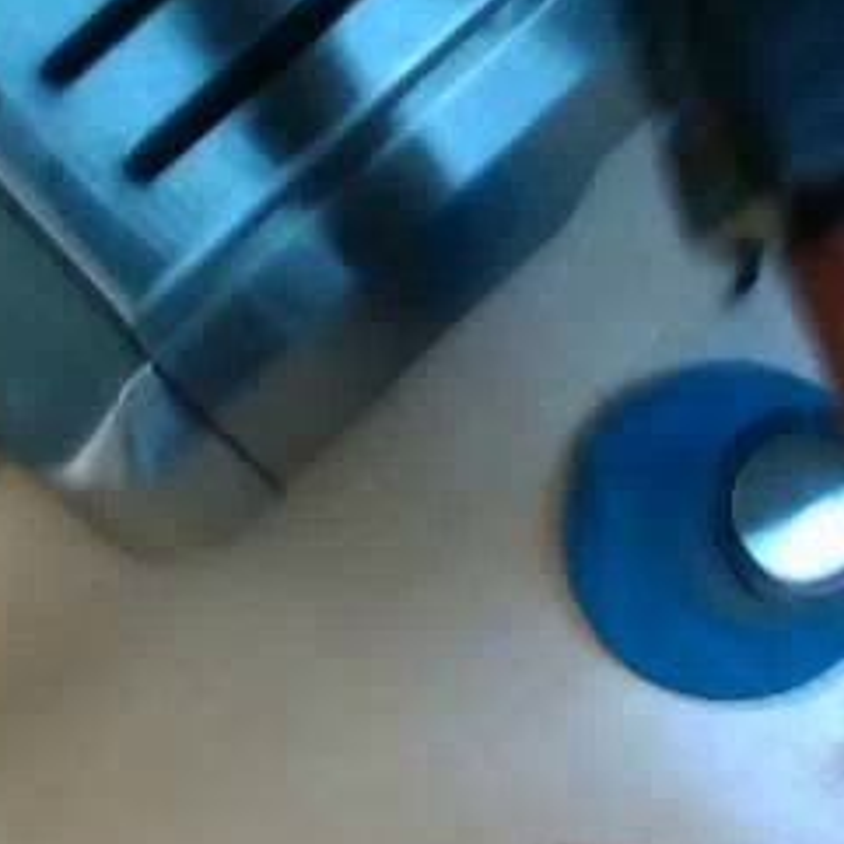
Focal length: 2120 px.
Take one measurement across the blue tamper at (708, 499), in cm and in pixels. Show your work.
Real span ≈ 5.0 cm
Opposite edges: (670, 372), (768, 697)
Span in the image = √((768 − 670)² + (697 − 372)²) = 339 px
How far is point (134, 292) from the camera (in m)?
0.27
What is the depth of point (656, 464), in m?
0.31
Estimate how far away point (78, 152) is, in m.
0.27
